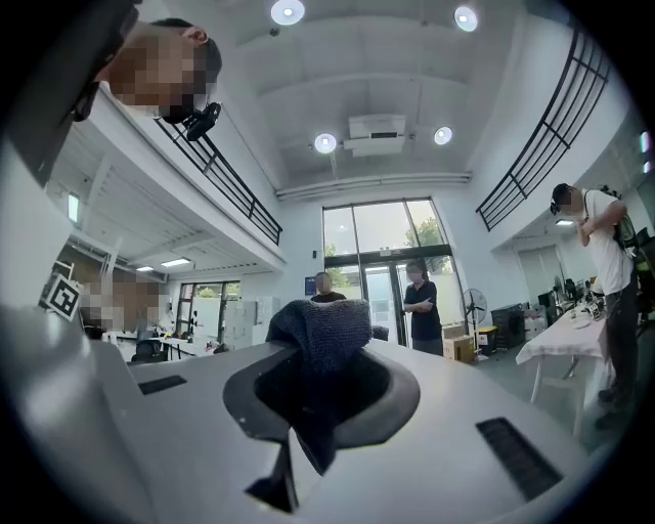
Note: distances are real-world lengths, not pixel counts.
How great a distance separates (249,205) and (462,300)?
5673 mm

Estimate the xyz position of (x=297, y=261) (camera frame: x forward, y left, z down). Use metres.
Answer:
(4.054, 0.832, 0.126)

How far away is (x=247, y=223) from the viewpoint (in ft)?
8.070

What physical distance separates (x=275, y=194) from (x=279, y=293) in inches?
120.40

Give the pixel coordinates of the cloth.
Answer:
(319, 333)

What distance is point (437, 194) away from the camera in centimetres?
413.1

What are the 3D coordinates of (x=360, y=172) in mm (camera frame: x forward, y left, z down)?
(4700, -1093, -2838)

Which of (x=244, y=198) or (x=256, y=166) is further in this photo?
(x=256, y=166)

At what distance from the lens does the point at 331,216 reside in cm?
477.3

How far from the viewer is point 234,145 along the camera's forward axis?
102.46 inches

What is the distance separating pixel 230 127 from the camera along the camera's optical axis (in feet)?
7.817

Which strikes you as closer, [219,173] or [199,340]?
[219,173]

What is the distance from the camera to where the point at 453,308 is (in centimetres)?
313.6

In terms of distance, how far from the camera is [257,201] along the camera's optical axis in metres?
3.254

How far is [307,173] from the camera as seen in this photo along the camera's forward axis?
498.5 centimetres

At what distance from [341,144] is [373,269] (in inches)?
142.21

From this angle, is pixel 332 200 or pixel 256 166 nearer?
pixel 256 166

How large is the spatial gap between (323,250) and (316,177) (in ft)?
8.837
